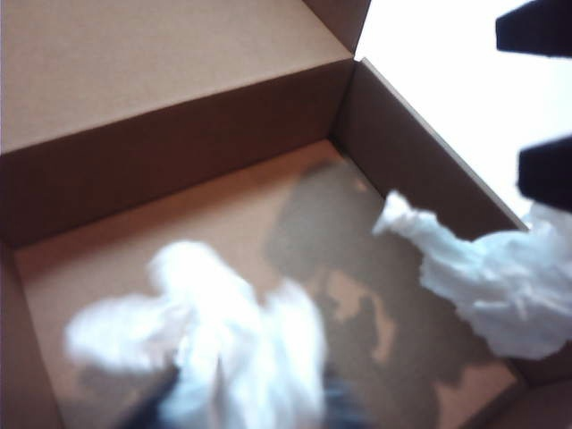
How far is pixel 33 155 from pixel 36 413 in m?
0.099

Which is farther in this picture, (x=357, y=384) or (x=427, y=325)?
(x=427, y=325)

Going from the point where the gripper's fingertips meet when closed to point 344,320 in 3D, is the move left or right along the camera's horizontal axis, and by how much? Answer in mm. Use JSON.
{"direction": "right", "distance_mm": 35}

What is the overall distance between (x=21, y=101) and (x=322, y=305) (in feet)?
0.546

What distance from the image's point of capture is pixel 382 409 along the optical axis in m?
0.187

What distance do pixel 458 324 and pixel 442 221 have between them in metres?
0.055

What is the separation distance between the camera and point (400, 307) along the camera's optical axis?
0.704 ft

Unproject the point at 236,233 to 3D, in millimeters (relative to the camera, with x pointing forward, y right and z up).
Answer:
(223, -31, -10)

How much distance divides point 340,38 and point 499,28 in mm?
116

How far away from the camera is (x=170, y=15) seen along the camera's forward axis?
0.222m

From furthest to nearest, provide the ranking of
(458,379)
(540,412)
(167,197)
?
(167,197), (458,379), (540,412)

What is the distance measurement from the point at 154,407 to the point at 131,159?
5.64 inches

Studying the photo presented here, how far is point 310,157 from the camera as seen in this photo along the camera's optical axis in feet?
0.852

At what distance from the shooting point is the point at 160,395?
0.083 metres

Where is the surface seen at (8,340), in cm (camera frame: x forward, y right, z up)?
(14.4, -10.1, -4.4)

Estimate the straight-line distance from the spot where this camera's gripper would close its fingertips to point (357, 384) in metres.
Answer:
0.112

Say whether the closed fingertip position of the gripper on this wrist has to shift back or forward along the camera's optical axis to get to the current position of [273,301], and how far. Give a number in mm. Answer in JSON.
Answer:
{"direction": "forward", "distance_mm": 110}

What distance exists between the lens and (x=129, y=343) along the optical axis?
185mm

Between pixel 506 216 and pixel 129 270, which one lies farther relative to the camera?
pixel 129 270

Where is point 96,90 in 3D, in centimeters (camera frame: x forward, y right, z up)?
(18.5, -8.9, 5.7)

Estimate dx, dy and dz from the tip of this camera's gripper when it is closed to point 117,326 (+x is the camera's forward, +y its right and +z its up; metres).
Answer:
(0.094, -0.072, -0.014)

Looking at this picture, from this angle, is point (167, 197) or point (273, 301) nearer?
point (273, 301)

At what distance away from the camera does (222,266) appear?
0.211 metres

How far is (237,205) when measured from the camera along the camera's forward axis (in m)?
0.233

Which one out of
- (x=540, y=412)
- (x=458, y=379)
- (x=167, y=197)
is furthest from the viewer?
(x=167, y=197)

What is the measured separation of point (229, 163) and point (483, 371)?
0.572ft

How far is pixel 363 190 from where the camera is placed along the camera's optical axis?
0.825 ft
